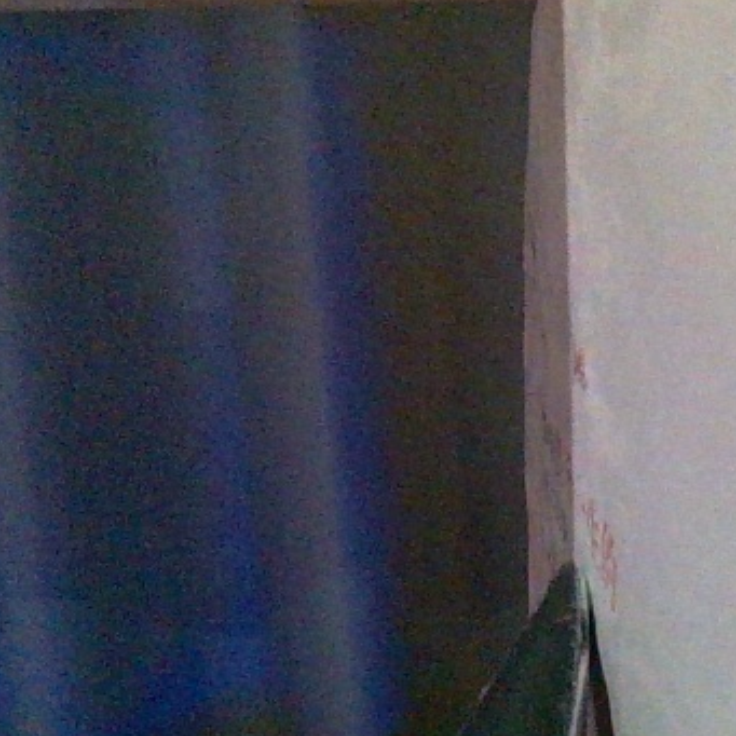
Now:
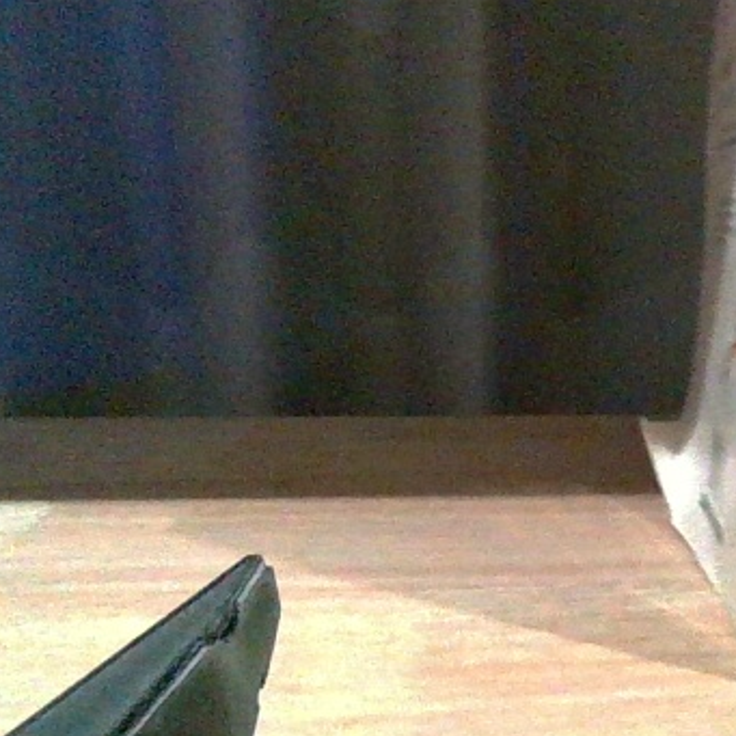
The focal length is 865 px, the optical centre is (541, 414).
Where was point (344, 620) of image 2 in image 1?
out of view
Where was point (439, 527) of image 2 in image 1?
out of view
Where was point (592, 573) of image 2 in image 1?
out of view
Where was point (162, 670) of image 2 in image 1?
on the gripper
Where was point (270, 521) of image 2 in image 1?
out of view
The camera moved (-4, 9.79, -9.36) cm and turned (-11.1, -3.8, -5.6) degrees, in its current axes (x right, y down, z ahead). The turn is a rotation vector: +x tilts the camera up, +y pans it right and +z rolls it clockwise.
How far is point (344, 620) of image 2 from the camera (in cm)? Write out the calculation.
Match in image 1: out of view, so can't triangulate
Estimated depth ≈ 24.1 cm
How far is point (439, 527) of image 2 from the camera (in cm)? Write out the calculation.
Match in image 1: out of view, so can't triangulate
Estimated depth ≈ 30.4 cm
